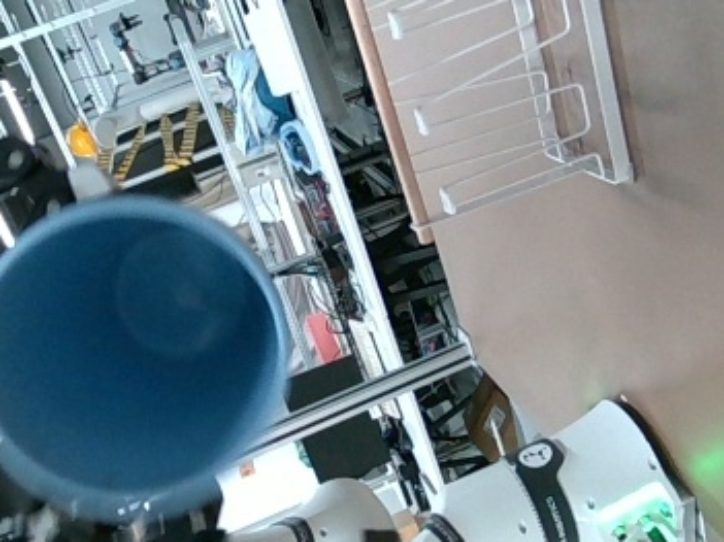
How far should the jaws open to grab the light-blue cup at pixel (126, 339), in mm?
76

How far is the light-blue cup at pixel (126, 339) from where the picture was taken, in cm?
22.6

